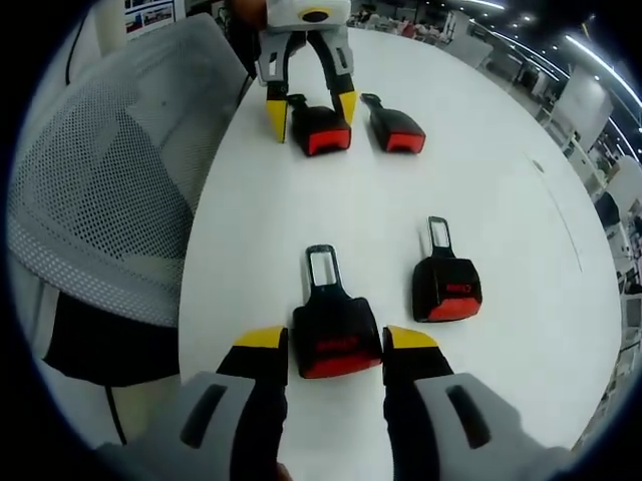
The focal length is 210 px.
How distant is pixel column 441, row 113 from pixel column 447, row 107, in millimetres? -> ~50 mm.
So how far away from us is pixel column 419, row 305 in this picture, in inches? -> ~5.4 in.
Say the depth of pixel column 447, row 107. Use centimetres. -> ~31.7 cm.
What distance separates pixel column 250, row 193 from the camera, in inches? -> ~7.3 in.
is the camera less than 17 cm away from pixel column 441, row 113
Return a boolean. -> False
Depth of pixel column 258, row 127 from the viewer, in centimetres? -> ~23.6 cm.
